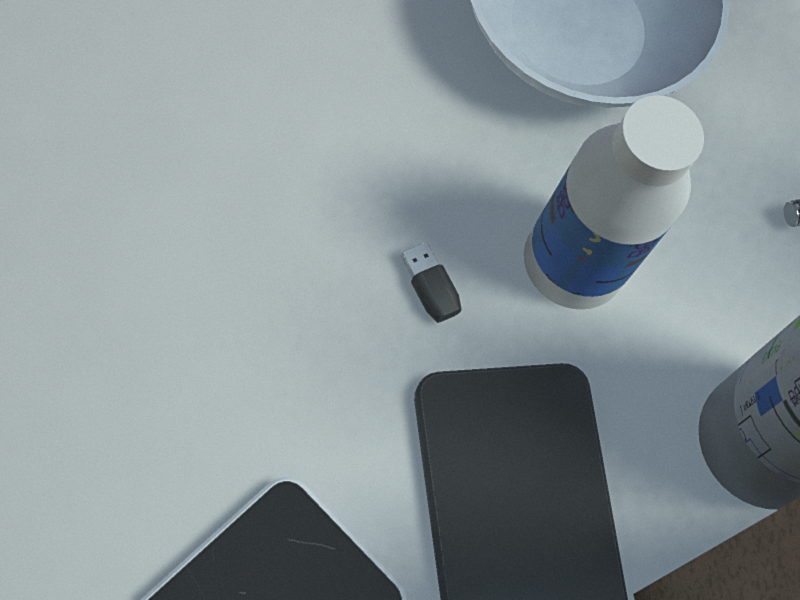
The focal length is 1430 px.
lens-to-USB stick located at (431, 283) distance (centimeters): 59.0
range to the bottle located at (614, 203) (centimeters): 52.7
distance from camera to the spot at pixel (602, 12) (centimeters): 66.1
